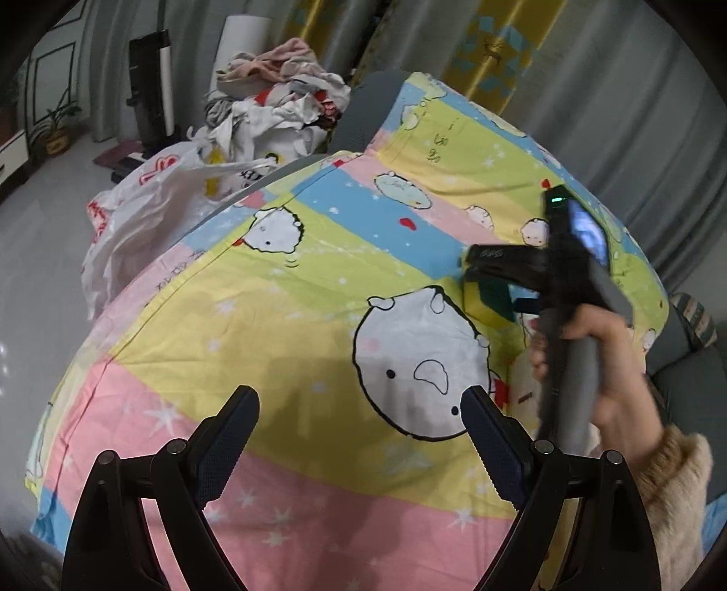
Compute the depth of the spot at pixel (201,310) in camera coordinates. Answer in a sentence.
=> The range from the camera to the spot at pixel (201,310) is 183 millimetres.
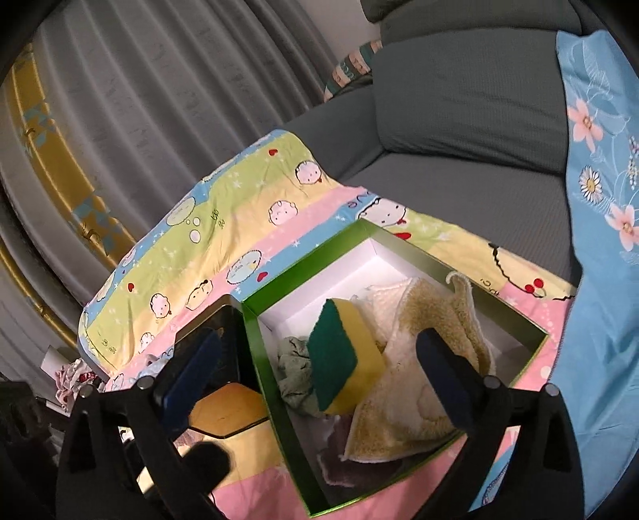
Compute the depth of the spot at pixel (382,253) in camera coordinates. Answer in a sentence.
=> The range from the camera to the spot at pixel (382,253) is 331 millimetres.
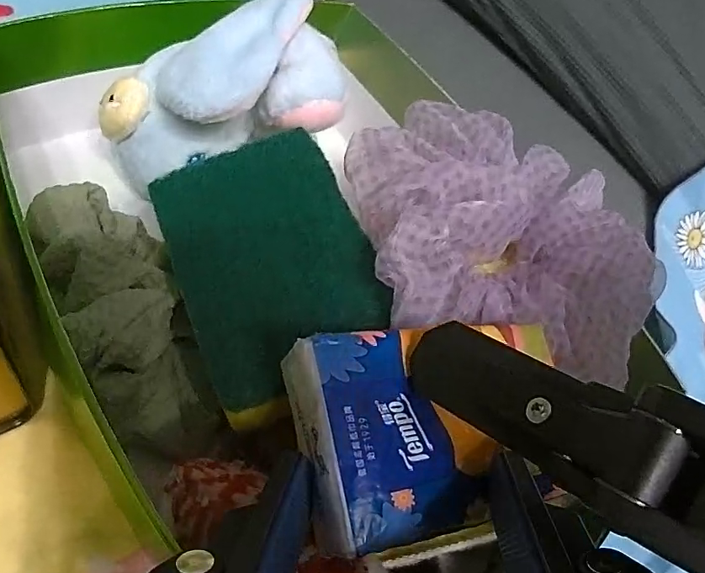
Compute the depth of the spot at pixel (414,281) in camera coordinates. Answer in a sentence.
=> The range from the camera to the spot at pixel (414,281) is 137 millimetres.
